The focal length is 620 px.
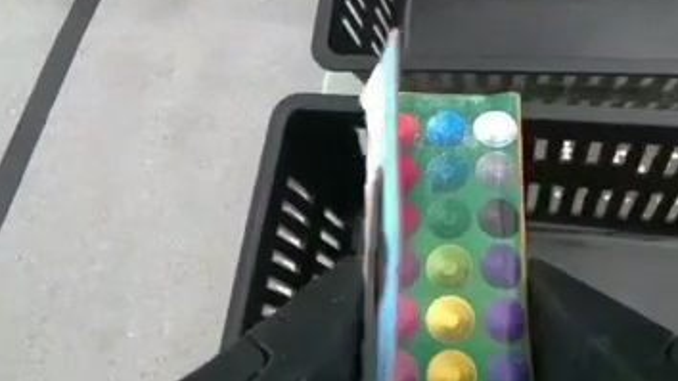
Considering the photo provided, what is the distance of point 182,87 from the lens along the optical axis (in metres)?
1.253

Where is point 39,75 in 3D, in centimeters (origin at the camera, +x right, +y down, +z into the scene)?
(-62.6, -24.2, 134.8)

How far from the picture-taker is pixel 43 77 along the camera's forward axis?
134.4 centimetres

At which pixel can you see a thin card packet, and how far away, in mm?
(452, 293), 91 mm

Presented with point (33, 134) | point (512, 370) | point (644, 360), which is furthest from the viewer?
point (33, 134)

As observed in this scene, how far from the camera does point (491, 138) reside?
0.325ft

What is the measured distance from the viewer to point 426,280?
3.65 inches

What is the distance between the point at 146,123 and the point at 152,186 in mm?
141

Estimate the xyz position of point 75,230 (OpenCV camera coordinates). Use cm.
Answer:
(-48.0, 7.3, 118.0)

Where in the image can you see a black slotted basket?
(575,179)

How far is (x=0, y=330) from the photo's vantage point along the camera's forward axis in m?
1.129

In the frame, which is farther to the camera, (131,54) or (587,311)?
(131,54)

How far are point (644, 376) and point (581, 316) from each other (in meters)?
0.016

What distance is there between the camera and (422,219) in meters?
0.095

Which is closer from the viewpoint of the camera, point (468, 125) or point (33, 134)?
point (468, 125)

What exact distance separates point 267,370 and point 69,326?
114.6 cm

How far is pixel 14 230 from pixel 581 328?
1.302 meters

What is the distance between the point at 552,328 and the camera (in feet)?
0.281

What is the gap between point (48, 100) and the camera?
131.5 centimetres
